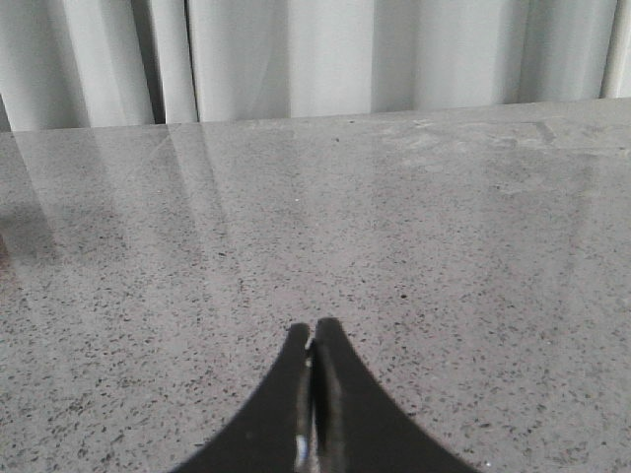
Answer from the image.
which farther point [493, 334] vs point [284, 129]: Point [284, 129]
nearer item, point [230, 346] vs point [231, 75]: Point [230, 346]
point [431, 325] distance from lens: 246 millimetres
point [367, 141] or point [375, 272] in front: Point [375, 272]
